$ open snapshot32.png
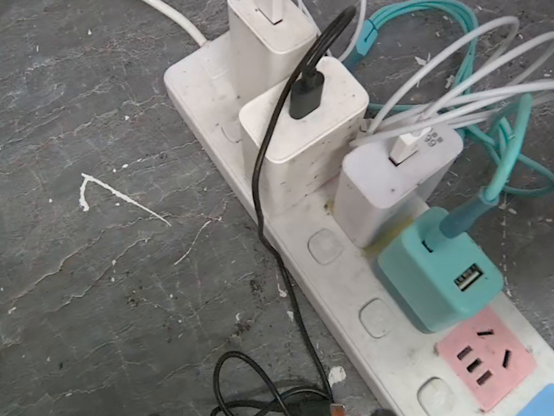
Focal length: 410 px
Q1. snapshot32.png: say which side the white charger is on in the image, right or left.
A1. right

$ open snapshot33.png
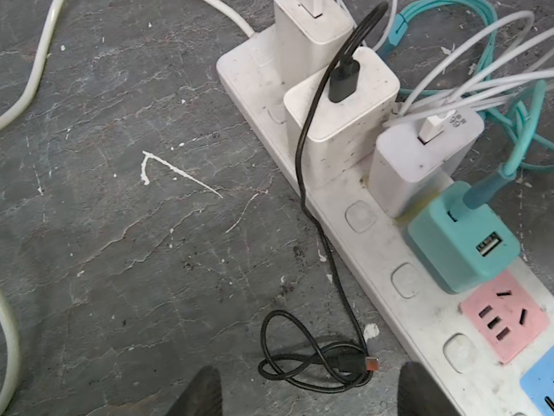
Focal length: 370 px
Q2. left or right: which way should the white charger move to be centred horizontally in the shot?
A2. left

